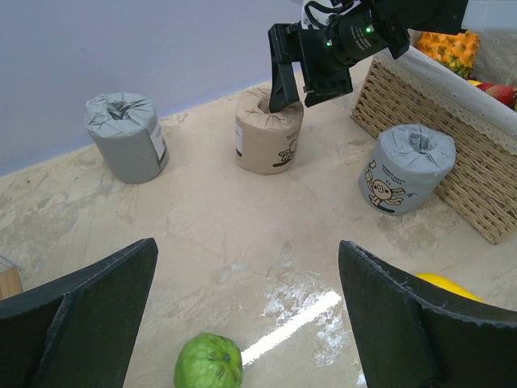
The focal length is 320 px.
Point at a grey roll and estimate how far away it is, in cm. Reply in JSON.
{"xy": [121, 120], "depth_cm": 45.9}
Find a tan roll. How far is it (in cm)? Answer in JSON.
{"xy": [266, 137], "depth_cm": 47.7}
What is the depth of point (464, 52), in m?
0.507
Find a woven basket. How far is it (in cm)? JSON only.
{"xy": [478, 189], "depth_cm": 47.6}
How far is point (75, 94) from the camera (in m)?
0.526
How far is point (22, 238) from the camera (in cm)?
46.6
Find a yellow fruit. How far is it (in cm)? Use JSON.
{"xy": [455, 52], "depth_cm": 50.8}
